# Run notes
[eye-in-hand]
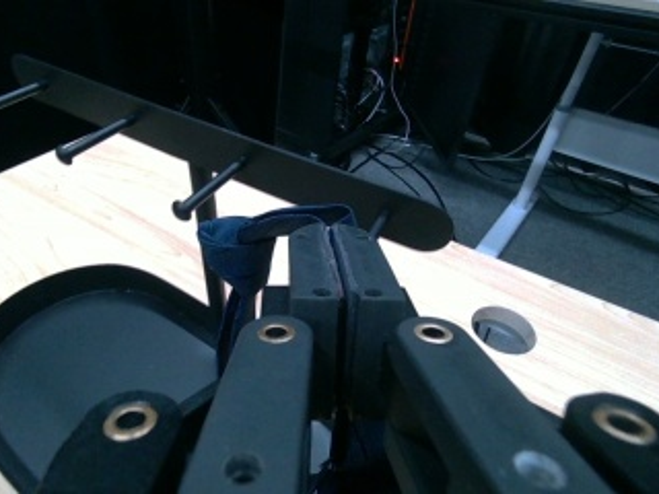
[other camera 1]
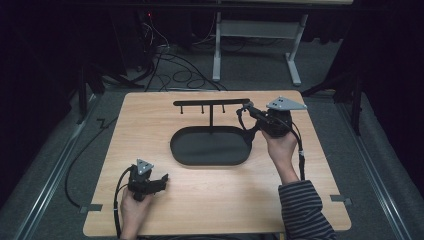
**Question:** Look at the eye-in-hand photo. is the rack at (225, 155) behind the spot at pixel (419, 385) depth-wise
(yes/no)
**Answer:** yes

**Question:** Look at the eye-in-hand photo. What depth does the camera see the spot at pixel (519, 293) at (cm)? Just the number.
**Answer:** 40.9

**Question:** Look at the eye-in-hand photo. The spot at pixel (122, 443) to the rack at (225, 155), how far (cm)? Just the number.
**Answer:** 15.9

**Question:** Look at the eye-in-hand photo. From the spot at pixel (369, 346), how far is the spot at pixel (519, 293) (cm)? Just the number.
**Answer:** 36.5

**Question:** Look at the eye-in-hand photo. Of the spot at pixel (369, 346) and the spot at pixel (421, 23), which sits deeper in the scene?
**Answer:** spot at pixel (421, 23)

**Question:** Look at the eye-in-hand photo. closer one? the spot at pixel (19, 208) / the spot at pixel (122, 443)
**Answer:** spot at pixel (122, 443)

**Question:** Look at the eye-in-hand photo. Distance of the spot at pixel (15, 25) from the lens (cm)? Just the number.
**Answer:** 95.4

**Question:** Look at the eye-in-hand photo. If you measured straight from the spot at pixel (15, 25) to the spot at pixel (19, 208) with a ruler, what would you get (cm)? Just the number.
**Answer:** 79.0

